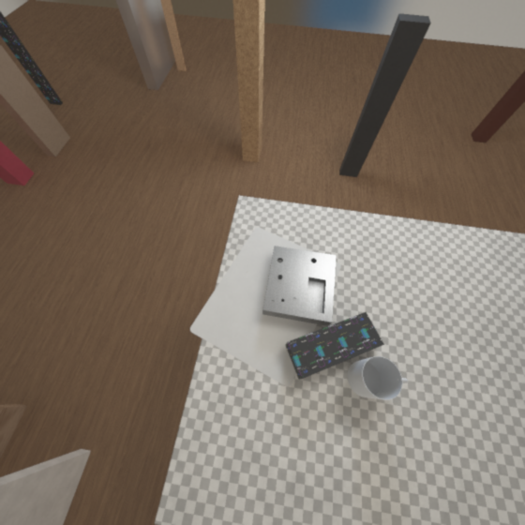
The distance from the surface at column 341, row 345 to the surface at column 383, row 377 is 141 mm.
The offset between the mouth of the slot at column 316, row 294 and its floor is 27 mm.
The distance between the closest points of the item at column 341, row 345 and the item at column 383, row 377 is 13 mm.
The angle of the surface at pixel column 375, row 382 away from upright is 88°.
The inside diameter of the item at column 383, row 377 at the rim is 91 mm.
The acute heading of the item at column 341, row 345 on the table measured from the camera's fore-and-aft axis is 68°.
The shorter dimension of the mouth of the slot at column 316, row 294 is 55 mm.
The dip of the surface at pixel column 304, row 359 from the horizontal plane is 0°.
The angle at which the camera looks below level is 63°.
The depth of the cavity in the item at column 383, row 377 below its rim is 107 mm.
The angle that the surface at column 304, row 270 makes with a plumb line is 90°.
